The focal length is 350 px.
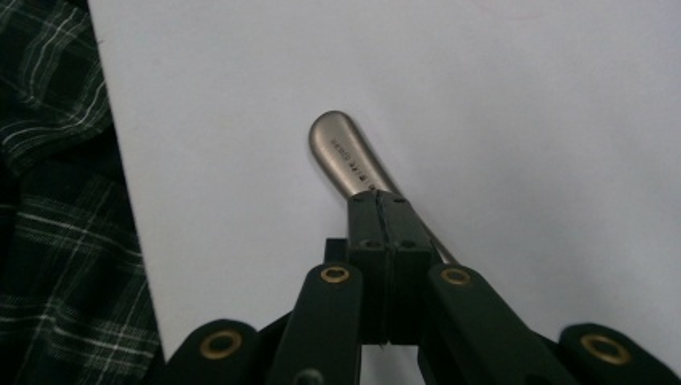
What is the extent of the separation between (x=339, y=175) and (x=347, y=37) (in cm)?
6.3

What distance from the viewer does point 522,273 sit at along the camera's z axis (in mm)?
104

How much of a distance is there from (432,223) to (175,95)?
109mm

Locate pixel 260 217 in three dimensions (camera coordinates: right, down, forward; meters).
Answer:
(-0.027, 0.008, 0.119)

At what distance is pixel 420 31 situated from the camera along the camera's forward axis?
0.434ft

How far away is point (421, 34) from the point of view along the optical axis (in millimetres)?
132

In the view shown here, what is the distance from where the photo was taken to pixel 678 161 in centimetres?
10.8

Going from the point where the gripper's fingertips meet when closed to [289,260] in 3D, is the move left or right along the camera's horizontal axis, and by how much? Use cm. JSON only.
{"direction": "left", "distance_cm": 2.5}

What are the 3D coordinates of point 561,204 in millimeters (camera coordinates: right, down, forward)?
(70, 3, 109)

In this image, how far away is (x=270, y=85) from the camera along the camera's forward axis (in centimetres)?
13.3

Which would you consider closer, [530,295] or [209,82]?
[530,295]

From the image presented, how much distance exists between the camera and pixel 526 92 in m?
0.120

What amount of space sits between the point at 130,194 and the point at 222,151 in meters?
0.038

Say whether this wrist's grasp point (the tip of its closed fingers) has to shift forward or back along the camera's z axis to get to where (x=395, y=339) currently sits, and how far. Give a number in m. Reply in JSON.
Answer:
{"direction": "back", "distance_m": 0.038}

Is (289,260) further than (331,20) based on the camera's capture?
No

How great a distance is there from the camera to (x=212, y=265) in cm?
11.6

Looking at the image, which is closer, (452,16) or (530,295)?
(530,295)

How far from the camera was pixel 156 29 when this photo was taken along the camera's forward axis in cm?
14.8

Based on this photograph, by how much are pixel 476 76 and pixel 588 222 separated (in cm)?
6.1

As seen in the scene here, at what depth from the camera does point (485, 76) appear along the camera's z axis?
0.124m

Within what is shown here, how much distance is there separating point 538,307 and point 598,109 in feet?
0.227

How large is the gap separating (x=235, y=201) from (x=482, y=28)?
111mm

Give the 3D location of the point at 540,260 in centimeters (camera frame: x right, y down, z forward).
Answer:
(6.1, 2.0, 10.5)

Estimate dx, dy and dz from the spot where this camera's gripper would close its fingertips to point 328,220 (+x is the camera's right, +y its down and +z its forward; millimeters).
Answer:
(-13, 1, 3)

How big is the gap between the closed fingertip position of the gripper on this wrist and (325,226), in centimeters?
1.4
